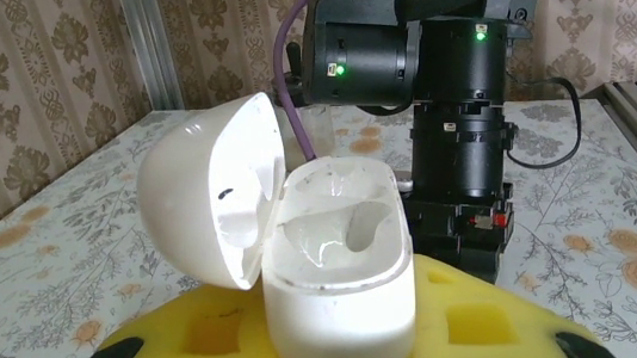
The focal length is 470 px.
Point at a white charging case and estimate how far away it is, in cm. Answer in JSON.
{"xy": [339, 285], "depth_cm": 5.4}
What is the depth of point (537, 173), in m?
0.490
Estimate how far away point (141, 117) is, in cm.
80.6
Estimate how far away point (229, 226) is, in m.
0.061
